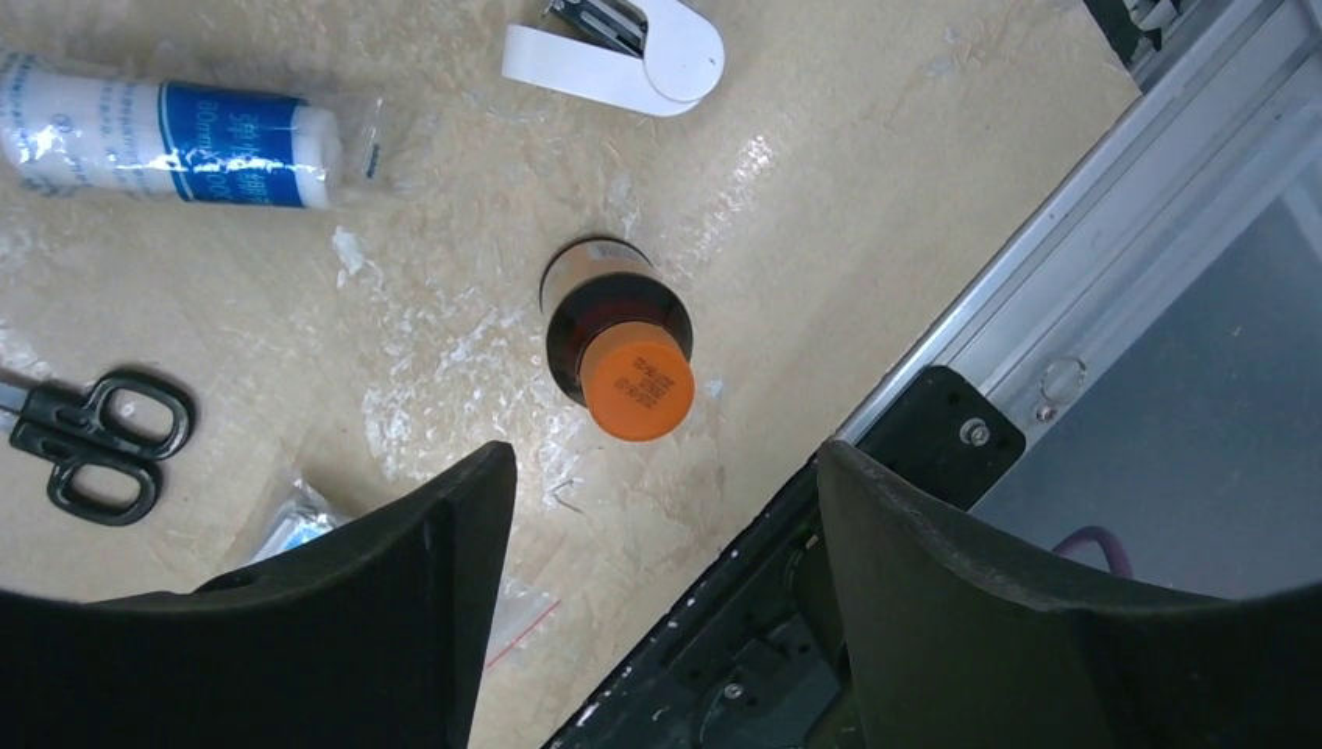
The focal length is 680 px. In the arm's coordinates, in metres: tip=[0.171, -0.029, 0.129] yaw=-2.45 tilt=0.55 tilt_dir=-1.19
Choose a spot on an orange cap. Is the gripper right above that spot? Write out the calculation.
Orange cap: pixel (635, 375)
Where the gripper would land: (646, 403)
Error right in the picture ≈ -0.003 m
Error up in the picture ≈ 0.008 m
Picture right, in the arm's axes = (cos(yaw), sin(yaw)) = (cos(-2.45), sin(-2.45)) = (-0.770, -0.638)
Picture up, in the arm's axes = (-sin(yaw), cos(yaw)) = (0.638, -0.770)
Move = error right · picture right + error up · picture up = -0.003 · (-0.770, -0.638) + 0.008 · (0.638, -0.770) = (0.007, -0.004) m
Target = tip + move = (0.171, -0.029) + (0.007, -0.004) = (0.178, -0.033) m
Distance to move = √(0.007² + (-0.004)²) = 0.008 m
Lined up (within 0.02 m)? 0.008 < 0.02, so yes
